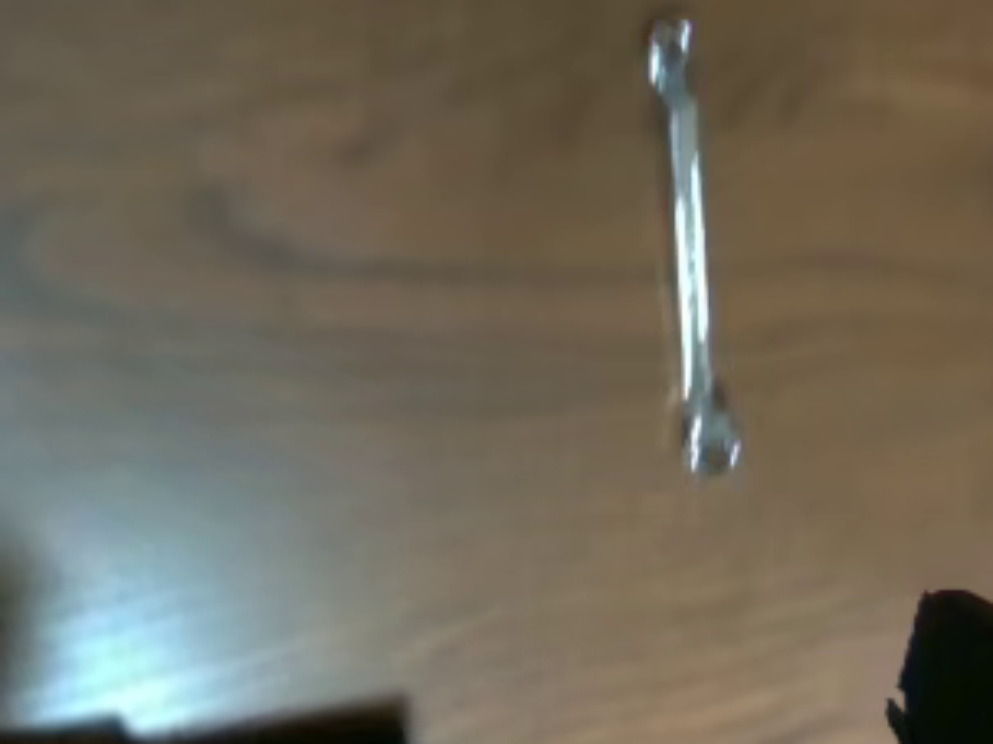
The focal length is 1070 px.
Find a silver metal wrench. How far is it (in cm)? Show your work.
Pixel: (702, 398)
Edge pixels: (659, 20), (716, 472)
Size in the image = √((716 − 659)² + (472 − 20)²) = 456 px
Real size ≈ 16.6 cm
Distance = focal length × real size ÷ size in the image = 1070 × 16.6 ÷ 456 = 39.0 cm
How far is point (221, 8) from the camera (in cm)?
34.8
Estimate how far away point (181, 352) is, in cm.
36.3
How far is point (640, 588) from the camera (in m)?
0.408
